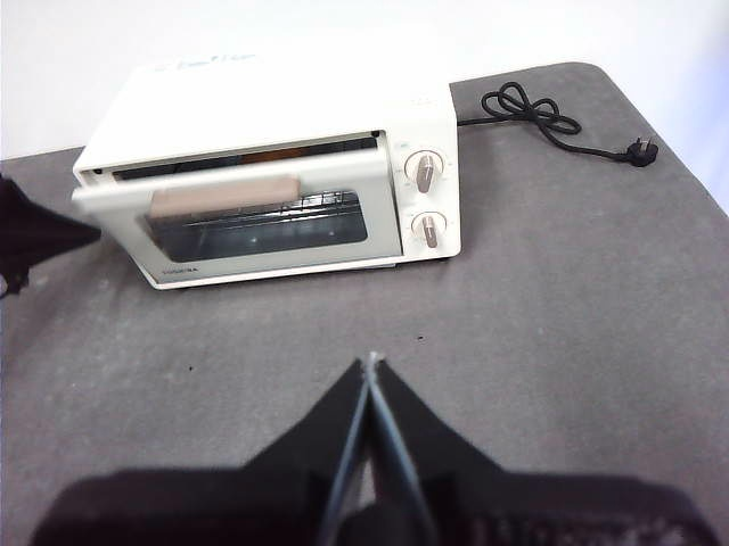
Question: I need to know which is nearer the camera, the spot at (560, 164) or the spot at (74, 472).
Answer: Going with the spot at (74, 472).

Question: Is the spot at (590, 183) or the spot at (549, 394) the nearer one?
Answer: The spot at (549, 394), by the look of it.

Question: More than 100 centimetres between the camera and the spot at (203, 346)?
Answer: No.

Question: what is distance of the spot at (304, 457) to the camera
Give it in cm.
Answer: The spot at (304, 457) sits about 8.2 centimetres away.

Question: Please tell me the depth of the spot at (336, 232) as seen from the camera. Give it in cm.
Answer: Roughly 55.6 centimetres from the viewpoint.

Question: What's the distance between the spot at (590, 183) and the spot at (74, 472) in cm?
Answer: About 67.2 centimetres.

